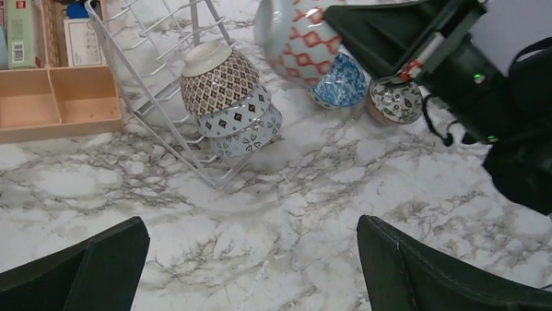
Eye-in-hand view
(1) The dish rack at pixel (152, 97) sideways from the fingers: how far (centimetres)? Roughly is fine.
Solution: 15 centimetres to the left, more or less.
